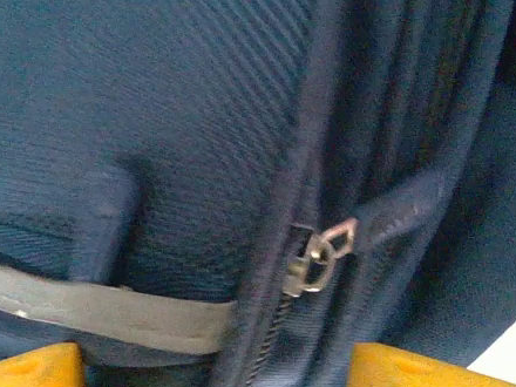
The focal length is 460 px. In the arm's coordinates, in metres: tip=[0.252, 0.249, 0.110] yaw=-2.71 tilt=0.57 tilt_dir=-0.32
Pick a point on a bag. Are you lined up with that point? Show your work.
Bag: pixel (217, 147)
Where the gripper would land: (216, 366)
Error right in the image ~ 0.003 m
Error up in the image ~ 0.044 m
Image right, in the arm's axes = (cos(yaw), sin(yaw)) = (cos(-2.71), sin(-2.71)) = (-0.908, -0.418)
Image up, in the arm's axes = (-sin(yaw), cos(yaw)) = (0.418, -0.908)
Move = error right * image right + error up * image up = 0.003 * (-0.908, -0.418) + 0.044 * (0.418, -0.908) = (0.016, -0.041) m
Goal = tip + move = (0.252, 0.249) + (0.016, -0.041) = (0.268, 0.208) m
Length of the move = sqrt(0.016**2 + (-0.041)**2) = 0.044 m
Lined up (within 0.02 m)? 0.044 >= 0.02, so no
